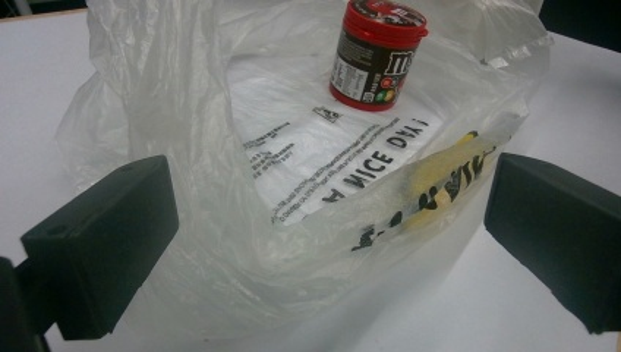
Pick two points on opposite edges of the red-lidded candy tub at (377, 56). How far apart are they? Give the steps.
Physical size ~ 6.0 cm
Opposite edges: (338, 46), (410, 64)
Size in the image = sqrt((410 - 338)**2 + (64 - 46)**2) = 74 px
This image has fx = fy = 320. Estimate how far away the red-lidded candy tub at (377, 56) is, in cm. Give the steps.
Distance = focal length * physical size / size in the image = 320 * 6.0 / 74 = 25.9 cm
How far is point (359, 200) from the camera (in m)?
0.153
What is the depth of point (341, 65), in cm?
26.2
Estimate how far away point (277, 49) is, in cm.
32.8
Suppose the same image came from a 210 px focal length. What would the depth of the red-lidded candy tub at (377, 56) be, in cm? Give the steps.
Distance = focal length * physical size / size in the image = 210 * 6.0 / 74 = 17.0 cm
